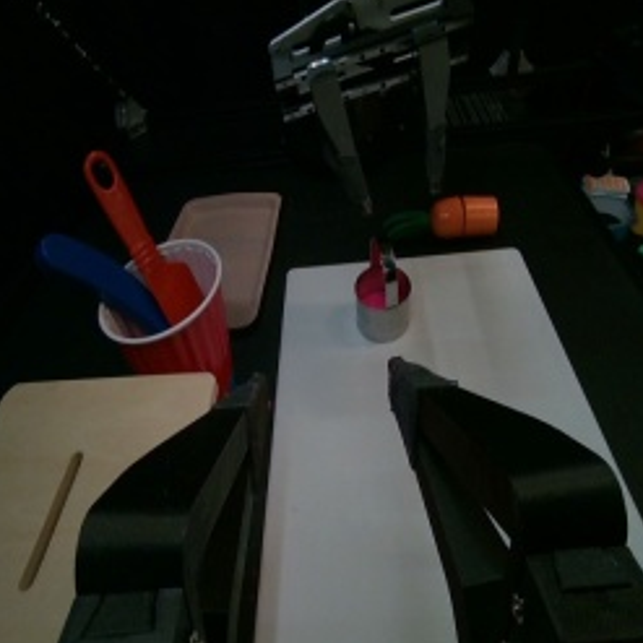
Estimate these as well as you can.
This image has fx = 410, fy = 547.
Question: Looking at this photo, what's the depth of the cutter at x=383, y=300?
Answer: 40.6cm

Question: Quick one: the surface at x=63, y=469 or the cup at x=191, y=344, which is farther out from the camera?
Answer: the cup at x=191, y=344

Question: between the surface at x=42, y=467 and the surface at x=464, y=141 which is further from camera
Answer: the surface at x=464, y=141

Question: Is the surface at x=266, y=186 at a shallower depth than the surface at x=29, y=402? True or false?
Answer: false

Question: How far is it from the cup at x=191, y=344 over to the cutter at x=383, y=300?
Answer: 18.9cm

